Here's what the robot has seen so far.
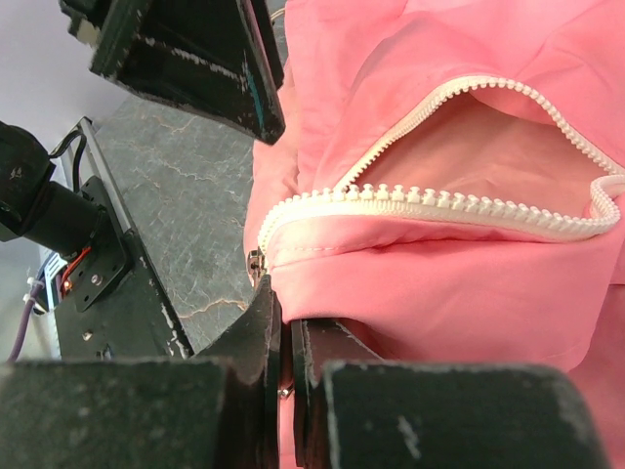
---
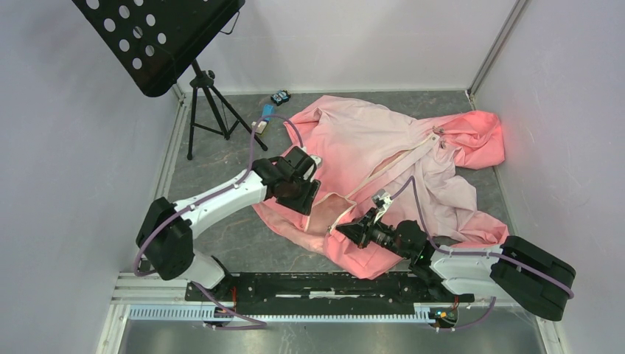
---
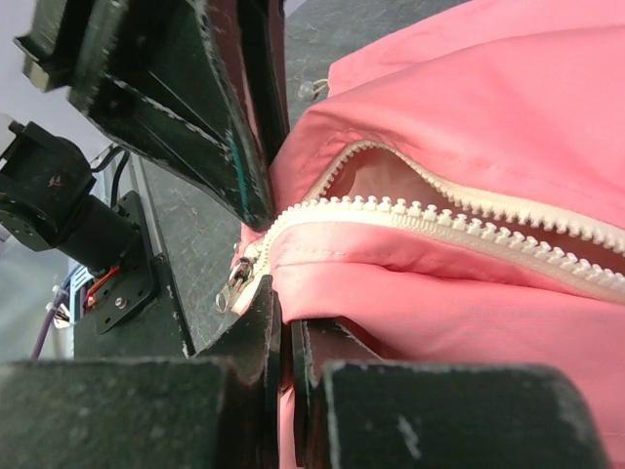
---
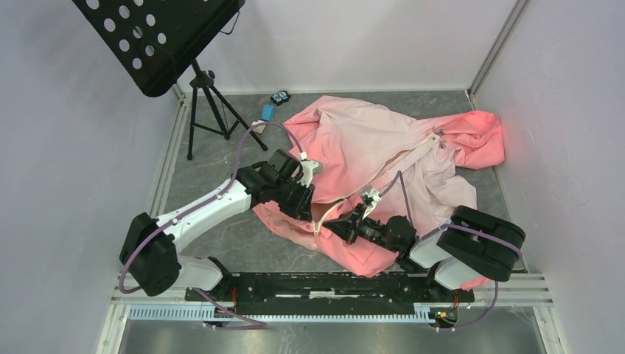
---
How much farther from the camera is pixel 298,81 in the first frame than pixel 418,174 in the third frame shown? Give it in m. 0.181 m
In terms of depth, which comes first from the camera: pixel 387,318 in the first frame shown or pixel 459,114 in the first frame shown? pixel 387,318 in the first frame shown
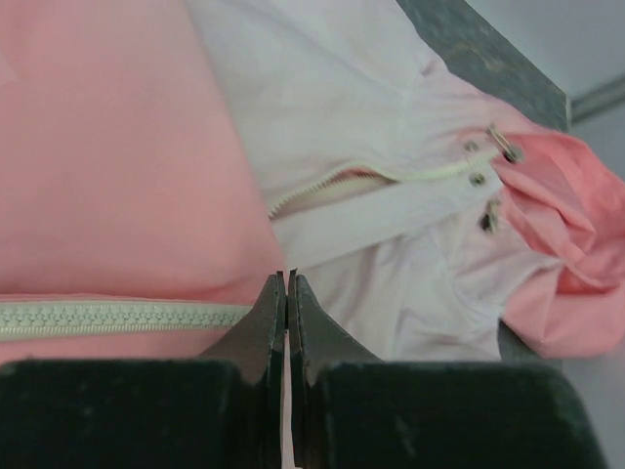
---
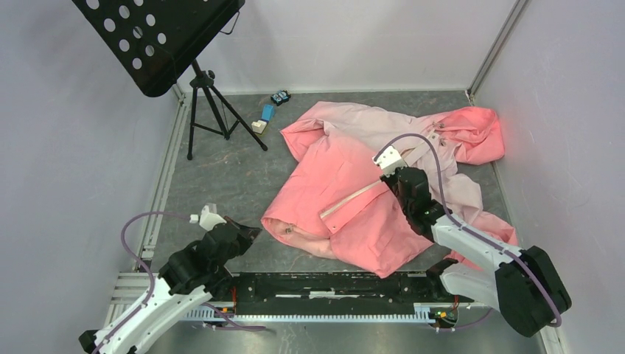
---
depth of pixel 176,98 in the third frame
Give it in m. approx. 0.144 m
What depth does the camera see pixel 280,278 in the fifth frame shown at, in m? approx. 0.139 m
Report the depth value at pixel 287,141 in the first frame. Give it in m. approx. 0.328 m
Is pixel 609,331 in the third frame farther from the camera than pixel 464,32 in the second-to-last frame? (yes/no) no
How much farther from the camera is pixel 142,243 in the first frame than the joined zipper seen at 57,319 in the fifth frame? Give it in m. 0.257 m
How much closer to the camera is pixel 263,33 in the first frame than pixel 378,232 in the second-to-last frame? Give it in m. 0.057 m
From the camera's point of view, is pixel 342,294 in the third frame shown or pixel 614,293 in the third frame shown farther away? pixel 614,293 in the third frame shown
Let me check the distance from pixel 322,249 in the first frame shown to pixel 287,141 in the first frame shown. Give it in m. approx. 0.234 m
